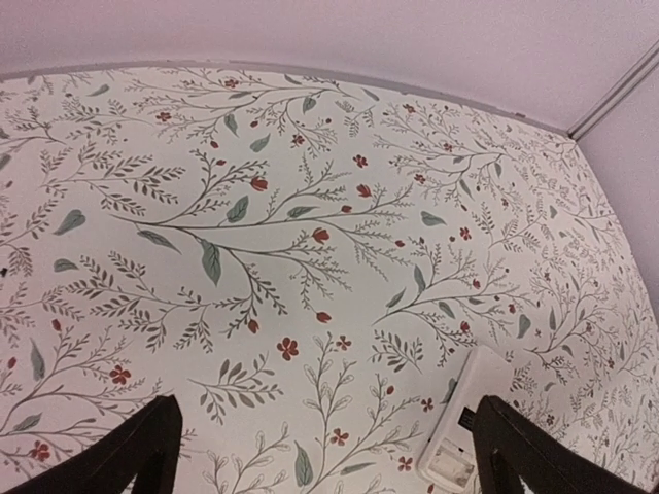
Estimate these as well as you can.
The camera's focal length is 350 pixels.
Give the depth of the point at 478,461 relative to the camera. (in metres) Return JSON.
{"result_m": 0.086}

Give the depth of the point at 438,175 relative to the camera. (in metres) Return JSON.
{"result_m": 0.403}

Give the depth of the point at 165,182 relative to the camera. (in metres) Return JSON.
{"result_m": 0.286}

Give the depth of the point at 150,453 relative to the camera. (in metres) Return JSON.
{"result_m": 0.074}

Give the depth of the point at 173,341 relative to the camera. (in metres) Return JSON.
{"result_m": 0.232}

